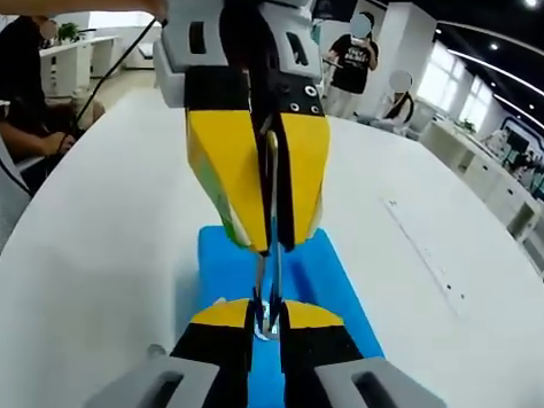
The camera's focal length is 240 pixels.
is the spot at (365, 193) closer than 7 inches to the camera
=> No.
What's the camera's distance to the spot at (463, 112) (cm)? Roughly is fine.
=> Around 398 centimetres.
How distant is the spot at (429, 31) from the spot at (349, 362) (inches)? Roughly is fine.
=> Around 182 inches.
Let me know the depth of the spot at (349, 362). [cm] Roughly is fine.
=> Around 6 centimetres.
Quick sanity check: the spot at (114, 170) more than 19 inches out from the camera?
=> No.
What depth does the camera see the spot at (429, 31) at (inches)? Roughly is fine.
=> Around 102 inches.
